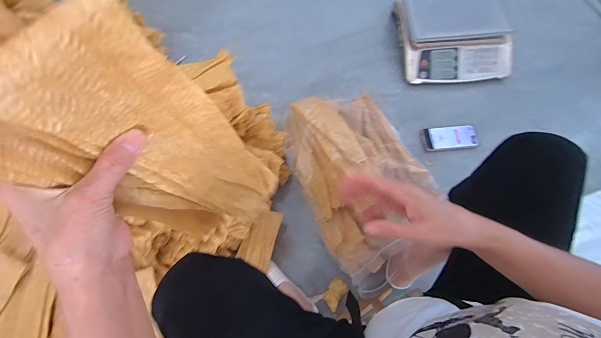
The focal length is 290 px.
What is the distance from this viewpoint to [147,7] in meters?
1.099

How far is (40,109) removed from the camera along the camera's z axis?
0.153 meters

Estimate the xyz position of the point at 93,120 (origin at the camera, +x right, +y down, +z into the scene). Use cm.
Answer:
(-12.9, -3.0, 18.2)

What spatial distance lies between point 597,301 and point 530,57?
960 millimetres

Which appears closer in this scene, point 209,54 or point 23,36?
point 23,36

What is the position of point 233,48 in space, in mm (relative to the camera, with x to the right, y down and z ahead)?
(-232, -416, 1011)

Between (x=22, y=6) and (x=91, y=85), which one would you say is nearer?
(x=91, y=85)

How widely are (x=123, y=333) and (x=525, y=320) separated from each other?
345 mm

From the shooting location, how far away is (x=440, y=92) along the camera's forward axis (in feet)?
3.110

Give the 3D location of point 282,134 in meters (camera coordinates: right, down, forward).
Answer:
(-0.047, -0.090, 0.769)

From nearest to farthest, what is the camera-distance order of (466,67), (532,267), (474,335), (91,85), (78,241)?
(91,85)
(78,241)
(474,335)
(532,267)
(466,67)

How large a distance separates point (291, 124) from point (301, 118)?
0.038 m

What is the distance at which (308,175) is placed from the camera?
0.728 meters

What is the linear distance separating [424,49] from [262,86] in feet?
1.710

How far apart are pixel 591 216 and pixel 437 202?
0.796 meters

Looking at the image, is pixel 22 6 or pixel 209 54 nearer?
pixel 22 6

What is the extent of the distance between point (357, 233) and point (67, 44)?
62.0cm

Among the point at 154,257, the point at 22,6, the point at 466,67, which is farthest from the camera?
the point at 466,67

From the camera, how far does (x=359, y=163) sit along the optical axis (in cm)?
61.9

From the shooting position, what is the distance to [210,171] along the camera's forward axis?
0.292 m

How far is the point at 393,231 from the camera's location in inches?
12.73

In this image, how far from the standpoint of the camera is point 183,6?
1.116 meters

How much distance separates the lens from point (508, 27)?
92.9 cm
